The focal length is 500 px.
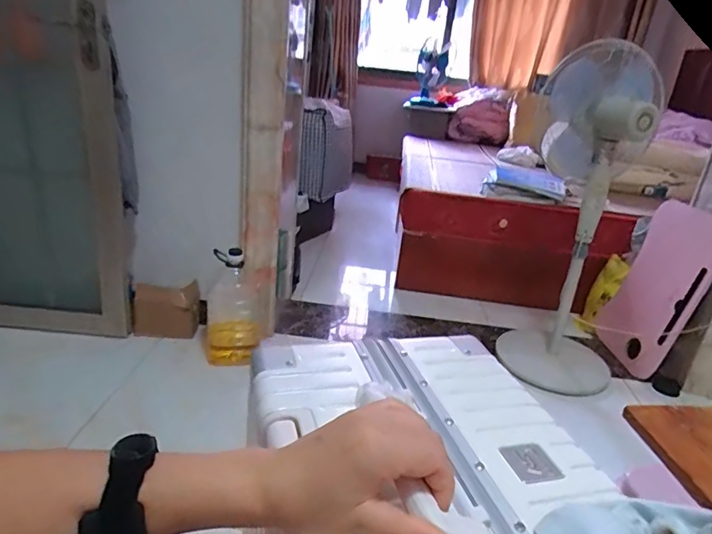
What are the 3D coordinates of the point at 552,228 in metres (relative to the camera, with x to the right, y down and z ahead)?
(0.869, -0.172, 2.202)

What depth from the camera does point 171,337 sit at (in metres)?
1.702

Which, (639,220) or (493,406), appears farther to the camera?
(639,220)

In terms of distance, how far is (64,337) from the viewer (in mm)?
1707

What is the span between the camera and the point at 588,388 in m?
1.688

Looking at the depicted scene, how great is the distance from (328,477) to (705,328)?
5.870ft

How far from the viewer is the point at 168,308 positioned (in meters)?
1.637

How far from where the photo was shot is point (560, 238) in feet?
7.282

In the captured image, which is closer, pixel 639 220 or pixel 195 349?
pixel 195 349

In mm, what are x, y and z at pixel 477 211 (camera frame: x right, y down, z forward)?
(544, -249, 2238)

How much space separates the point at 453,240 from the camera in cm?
226.0

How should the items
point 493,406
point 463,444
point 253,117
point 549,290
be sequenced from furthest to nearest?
point 549,290
point 253,117
point 493,406
point 463,444

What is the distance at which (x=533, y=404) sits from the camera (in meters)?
0.482

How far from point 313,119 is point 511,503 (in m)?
2.097

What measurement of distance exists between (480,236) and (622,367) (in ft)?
2.544

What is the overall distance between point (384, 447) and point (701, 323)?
5.763ft

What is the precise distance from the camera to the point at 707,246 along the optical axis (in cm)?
162.1

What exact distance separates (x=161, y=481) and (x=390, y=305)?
2081mm

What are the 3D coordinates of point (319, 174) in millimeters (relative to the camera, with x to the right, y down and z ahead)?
(-171, -437, 2350)

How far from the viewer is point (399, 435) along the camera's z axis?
1.044ft

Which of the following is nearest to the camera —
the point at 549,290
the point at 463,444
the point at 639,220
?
the point at 463,444

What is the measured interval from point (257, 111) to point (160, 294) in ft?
2.228
